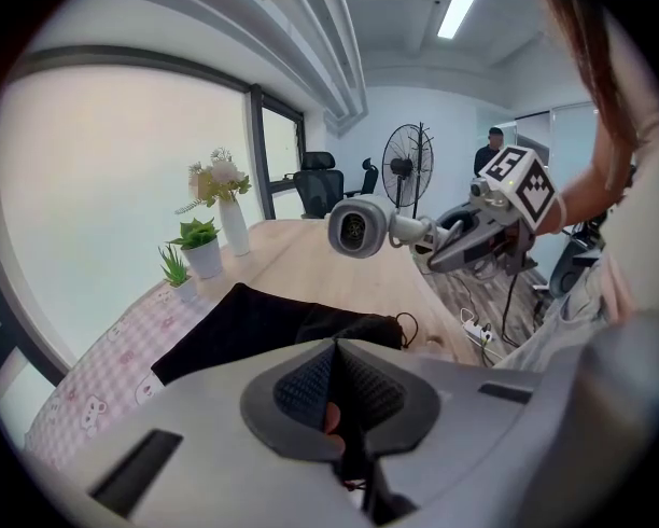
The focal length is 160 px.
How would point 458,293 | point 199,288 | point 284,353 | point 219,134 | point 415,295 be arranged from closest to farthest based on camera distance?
point 284,353 < point 415,295 < point 199,288 < point 219,134 < point 458,293

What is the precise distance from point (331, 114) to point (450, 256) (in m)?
2.987

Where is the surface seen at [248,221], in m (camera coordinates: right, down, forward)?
(-0.668, -0.346, 1.231)

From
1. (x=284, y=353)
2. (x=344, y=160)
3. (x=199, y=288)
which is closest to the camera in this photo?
(x=284, y=353)

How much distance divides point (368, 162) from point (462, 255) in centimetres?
263.7

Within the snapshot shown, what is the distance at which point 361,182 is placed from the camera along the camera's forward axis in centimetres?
267.6

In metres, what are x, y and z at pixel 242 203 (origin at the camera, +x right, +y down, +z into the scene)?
(-0.683, -0.474, 1.146)

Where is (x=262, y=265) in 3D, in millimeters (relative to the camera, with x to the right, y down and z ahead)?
(-194, 5, 449)

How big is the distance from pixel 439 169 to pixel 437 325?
3103 millimetres

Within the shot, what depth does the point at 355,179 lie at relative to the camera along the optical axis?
8.778ft

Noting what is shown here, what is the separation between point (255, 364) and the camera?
0.070 metres

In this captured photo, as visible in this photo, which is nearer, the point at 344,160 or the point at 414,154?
the point at 414,154

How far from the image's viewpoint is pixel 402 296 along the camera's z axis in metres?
0.313

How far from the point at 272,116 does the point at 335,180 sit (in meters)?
0.911

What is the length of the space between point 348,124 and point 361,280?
10.163 feet

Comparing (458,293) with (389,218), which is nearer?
(389,218)

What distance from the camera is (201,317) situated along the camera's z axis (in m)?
0.281

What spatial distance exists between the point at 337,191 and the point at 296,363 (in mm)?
1675

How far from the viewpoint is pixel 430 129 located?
193.3 centimetres

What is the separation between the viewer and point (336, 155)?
2547 millimetres

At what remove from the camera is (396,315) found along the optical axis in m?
0.274

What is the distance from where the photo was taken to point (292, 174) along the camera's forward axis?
1.743 m

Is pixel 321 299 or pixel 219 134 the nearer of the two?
pixel 321 299
